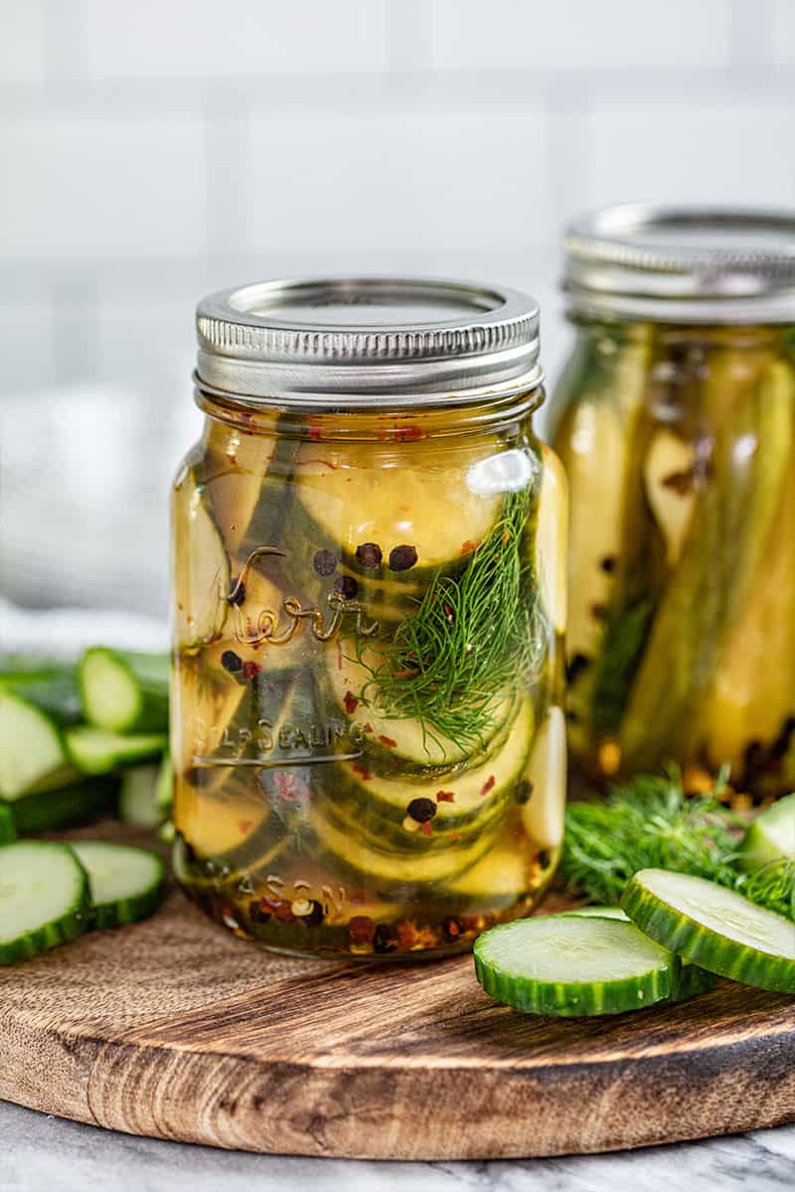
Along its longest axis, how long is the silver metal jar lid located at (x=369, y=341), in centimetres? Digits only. 6.9
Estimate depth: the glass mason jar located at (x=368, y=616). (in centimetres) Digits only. 50.8
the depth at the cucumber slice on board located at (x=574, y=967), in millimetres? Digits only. 498
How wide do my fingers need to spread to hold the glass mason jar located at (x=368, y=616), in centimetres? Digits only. 8.0
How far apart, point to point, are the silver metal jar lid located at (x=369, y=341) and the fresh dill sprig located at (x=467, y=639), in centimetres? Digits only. 6.5
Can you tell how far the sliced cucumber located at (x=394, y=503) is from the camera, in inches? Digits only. 19.9
